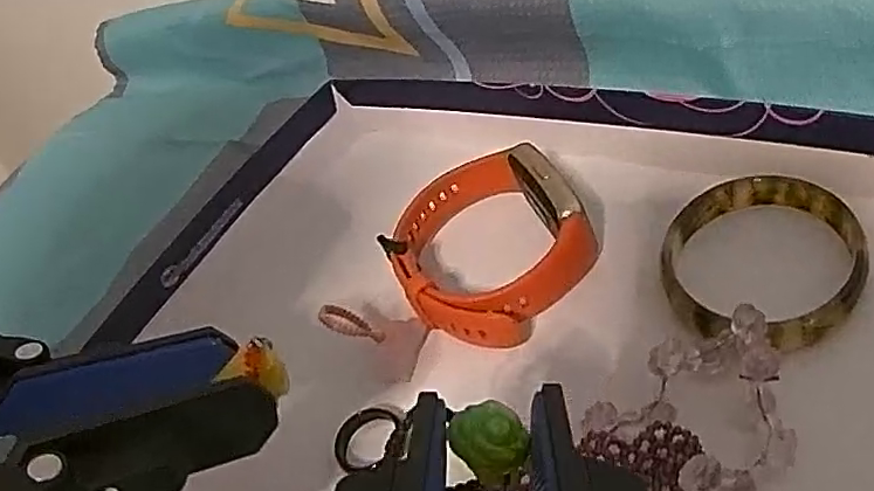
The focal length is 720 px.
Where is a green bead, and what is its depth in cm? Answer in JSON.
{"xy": [488, 438], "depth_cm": 12.5}
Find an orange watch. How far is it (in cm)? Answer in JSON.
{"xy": [494, 317], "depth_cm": 19.9}
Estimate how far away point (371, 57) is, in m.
0.383
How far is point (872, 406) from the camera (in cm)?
15.7
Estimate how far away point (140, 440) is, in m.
0.121
